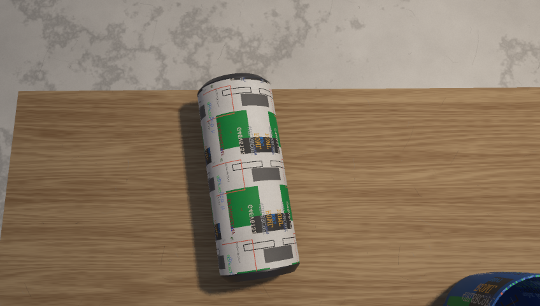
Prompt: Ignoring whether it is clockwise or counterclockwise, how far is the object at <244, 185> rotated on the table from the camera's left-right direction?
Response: 81°.

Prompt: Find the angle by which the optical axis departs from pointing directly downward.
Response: 12°.

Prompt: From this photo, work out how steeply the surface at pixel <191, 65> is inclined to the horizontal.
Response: 0°.

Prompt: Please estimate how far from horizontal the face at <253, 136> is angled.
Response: 21°.

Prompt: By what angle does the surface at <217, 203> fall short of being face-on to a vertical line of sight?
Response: 51°.

